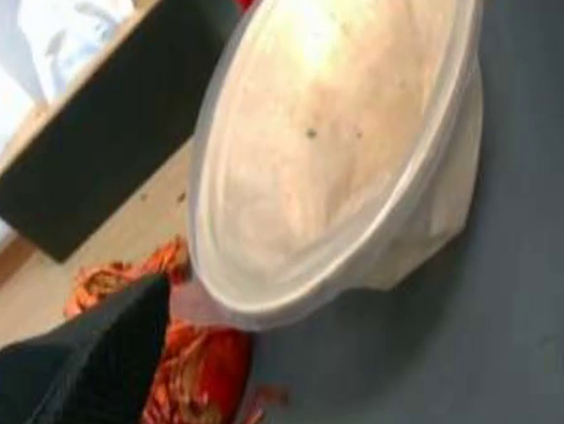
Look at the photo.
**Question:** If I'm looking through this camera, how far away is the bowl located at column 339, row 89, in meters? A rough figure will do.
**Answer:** 0.33 meters

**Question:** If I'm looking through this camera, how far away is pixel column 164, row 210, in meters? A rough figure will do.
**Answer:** 0.48 meters

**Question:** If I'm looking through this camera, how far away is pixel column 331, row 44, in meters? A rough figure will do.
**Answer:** 0.33 meters

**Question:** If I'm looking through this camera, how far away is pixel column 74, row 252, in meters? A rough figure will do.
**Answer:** 0.57 meters

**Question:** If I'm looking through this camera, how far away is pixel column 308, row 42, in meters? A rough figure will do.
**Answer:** 0.34 meters

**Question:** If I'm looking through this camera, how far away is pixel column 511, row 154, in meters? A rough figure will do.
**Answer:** 0.26 meters

